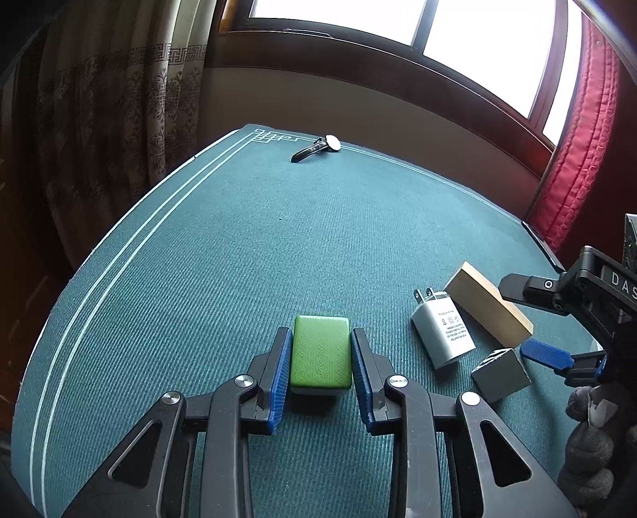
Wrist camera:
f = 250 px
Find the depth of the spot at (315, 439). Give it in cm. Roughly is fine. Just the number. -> 10
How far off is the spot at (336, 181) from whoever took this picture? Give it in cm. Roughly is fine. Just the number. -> 28
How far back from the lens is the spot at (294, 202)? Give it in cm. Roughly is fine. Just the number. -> 23
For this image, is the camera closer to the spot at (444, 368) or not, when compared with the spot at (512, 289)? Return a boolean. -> False
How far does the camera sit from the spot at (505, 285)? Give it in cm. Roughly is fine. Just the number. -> 12
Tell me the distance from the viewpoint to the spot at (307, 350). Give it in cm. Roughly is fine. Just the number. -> 11
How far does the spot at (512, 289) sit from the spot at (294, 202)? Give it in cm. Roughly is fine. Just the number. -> 20
